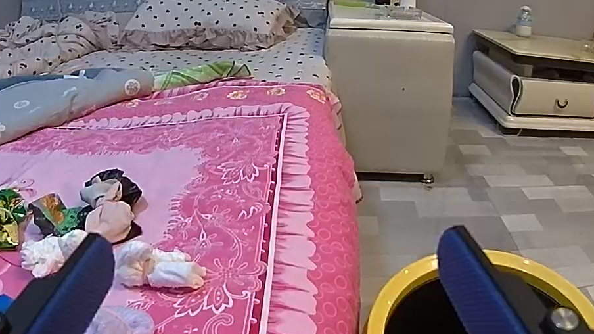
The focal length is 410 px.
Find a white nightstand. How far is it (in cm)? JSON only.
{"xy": [389, 64], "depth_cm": 133.9}
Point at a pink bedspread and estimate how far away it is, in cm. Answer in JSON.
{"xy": [240, 167], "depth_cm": 56.2}
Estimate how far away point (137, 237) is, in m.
0.43
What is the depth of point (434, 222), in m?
1.25
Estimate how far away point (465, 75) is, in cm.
242.5
